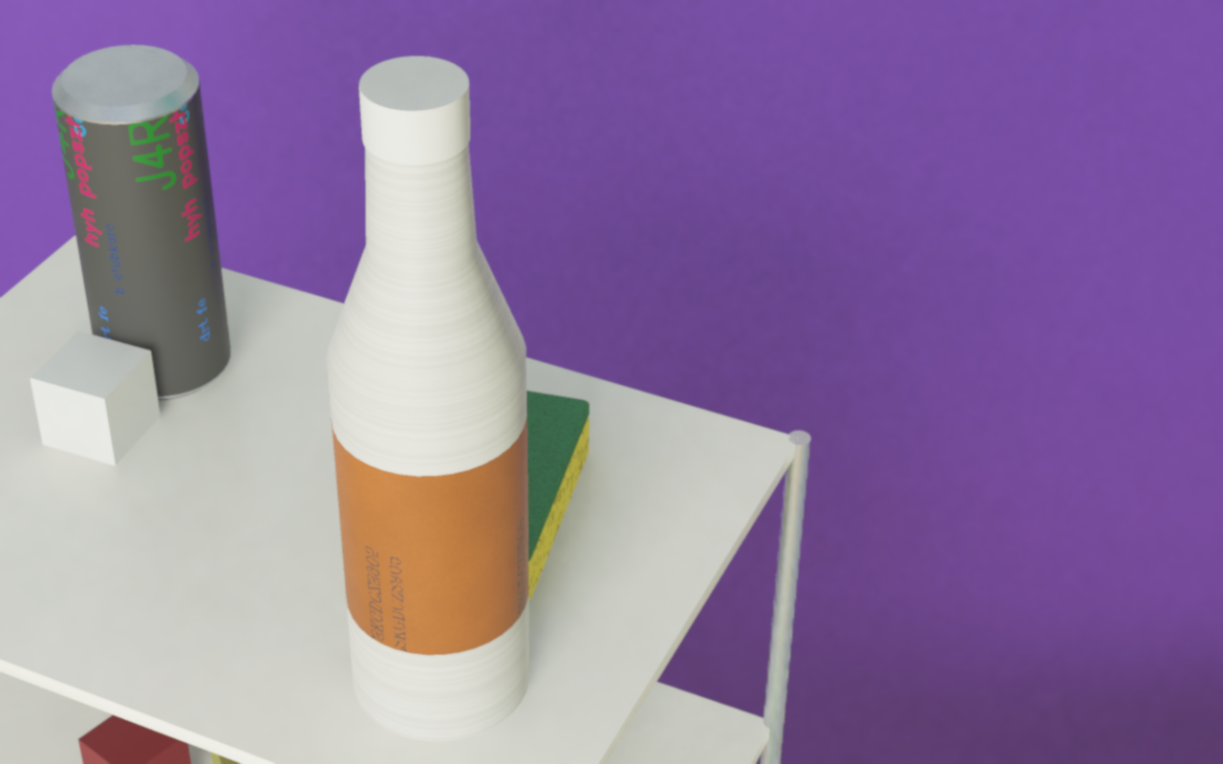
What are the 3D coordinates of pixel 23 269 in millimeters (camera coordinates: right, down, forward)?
(-366, -70, 1324)

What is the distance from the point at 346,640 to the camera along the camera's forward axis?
738 millimetres

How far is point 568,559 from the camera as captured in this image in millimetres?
772

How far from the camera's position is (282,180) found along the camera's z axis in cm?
130.2

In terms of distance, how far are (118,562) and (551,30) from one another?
57.8cm

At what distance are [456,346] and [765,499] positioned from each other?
22.6cm

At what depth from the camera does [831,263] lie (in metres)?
1.38

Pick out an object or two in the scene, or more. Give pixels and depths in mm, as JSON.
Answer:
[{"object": "bottle", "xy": [429, 428], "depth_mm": 620}]

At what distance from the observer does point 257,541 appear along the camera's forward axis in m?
0.78

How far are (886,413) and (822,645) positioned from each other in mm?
223

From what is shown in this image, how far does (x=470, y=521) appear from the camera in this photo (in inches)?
25.44

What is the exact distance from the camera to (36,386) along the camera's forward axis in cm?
80.0

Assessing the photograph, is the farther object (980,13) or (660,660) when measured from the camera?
(980,13)

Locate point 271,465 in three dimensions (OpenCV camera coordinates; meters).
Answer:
(-0.130, 0.032, 0.811)

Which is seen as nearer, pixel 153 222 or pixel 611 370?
pixel 153 222

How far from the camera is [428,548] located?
649 millimetres

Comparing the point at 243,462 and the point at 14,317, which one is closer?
the point at 243,462

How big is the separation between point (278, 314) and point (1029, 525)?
0.80 metres
